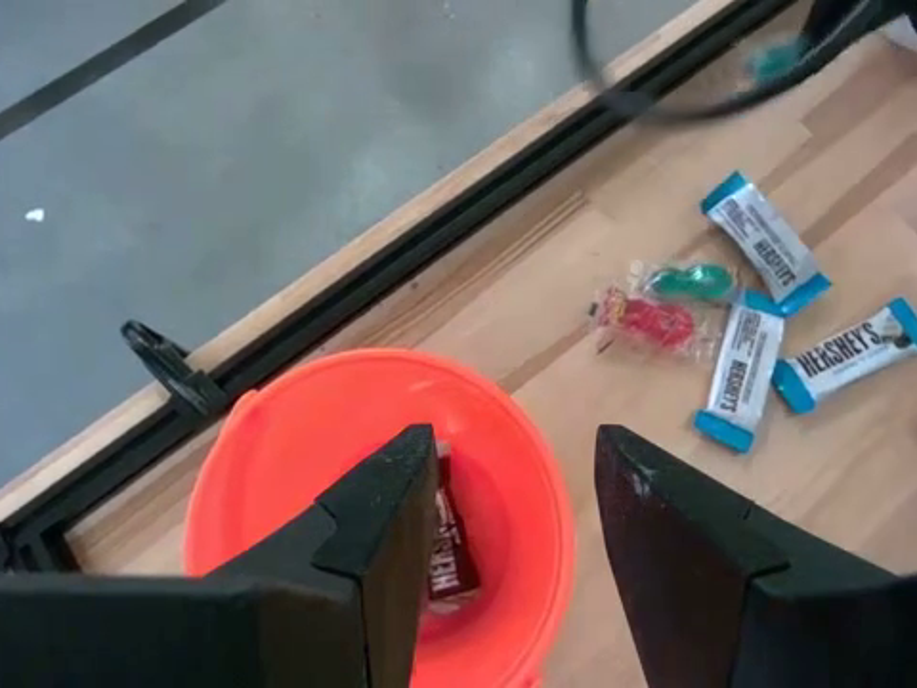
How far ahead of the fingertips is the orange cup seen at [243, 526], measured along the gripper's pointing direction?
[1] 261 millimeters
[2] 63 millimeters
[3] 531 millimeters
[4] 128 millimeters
[4]
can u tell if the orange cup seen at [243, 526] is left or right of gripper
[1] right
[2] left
[2]
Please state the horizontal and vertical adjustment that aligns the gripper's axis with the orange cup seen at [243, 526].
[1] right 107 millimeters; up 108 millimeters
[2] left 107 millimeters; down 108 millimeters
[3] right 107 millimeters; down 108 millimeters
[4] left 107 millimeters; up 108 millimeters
[2]
